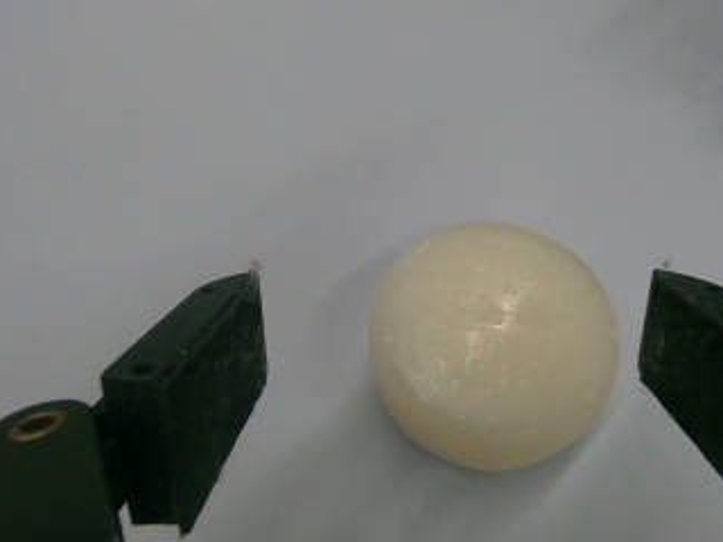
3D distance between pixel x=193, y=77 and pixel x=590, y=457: 9 inches
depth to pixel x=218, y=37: 10 inches
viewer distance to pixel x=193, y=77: 9 inches
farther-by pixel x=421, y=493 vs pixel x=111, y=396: 3 inches
